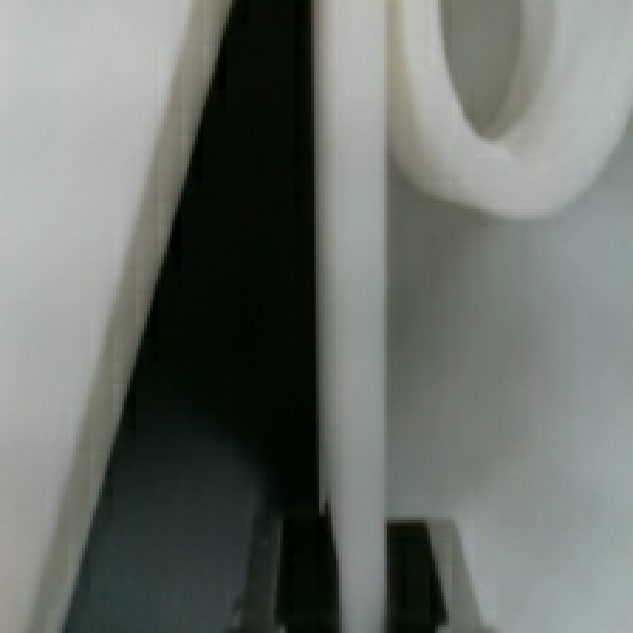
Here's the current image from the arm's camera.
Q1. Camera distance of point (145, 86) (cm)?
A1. I'd estimate 5.3 cm.

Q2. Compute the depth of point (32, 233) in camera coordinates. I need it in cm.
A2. Its depth is about 5.3 cm.

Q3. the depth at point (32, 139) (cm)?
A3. 5.2 cm or so.

